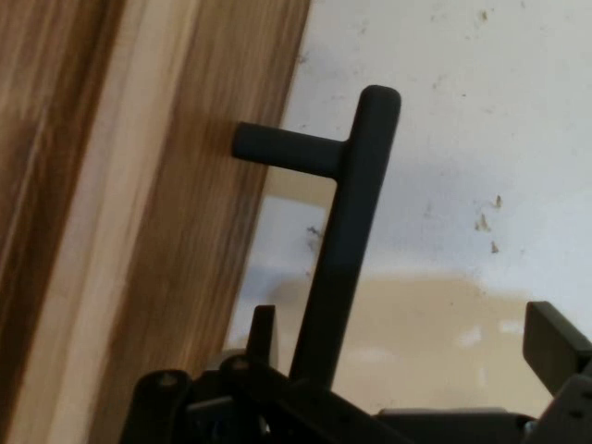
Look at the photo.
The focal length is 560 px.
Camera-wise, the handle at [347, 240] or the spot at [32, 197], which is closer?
the spot at [32, 197]
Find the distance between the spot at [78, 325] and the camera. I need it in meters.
0.152 m
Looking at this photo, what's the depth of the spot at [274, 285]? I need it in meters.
0.267 m
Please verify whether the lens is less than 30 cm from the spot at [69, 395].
yes
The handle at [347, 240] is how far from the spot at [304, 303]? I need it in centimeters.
8.5 cm
